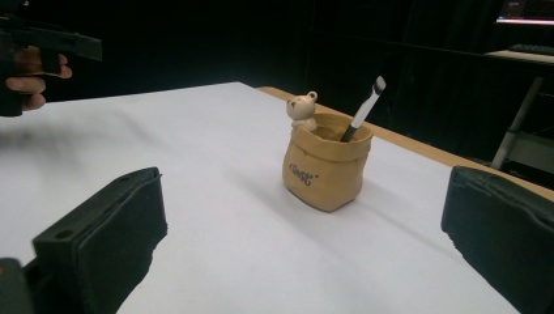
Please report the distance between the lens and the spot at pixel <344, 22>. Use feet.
4.6
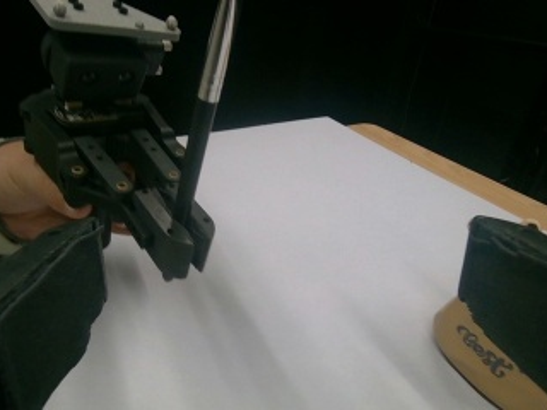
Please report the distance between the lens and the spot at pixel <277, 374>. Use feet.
0.8
